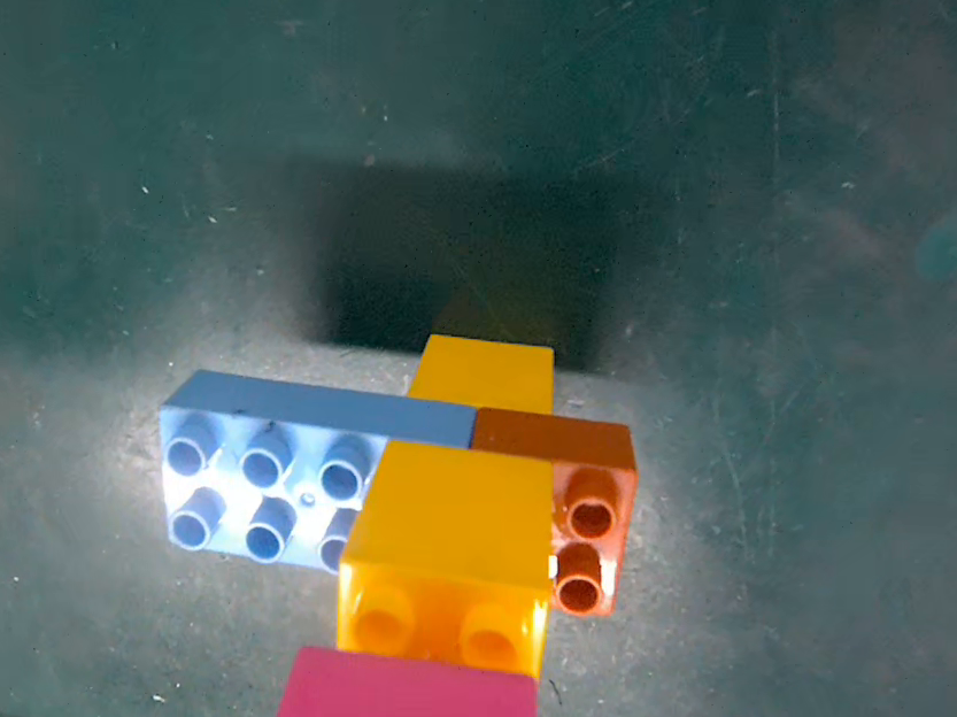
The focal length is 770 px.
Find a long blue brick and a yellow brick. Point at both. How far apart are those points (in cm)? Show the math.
Long blue brick: at (270, 452), depth ≈ 15.3 cm
Yellow brick: at (446, 556), depth ≈ 11.8 cm
Gap across the image ≈ 3.4 cm
Depth gap = 15.3 - 11.8 = 3.5 cm
Distance = sqrt(gap across the image^2 + depth gap^2) = sqrt(3.4^2 + 3.5^2) = 4.9 cm
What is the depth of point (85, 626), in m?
0.268
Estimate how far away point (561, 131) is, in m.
0.180
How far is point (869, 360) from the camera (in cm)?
18.4
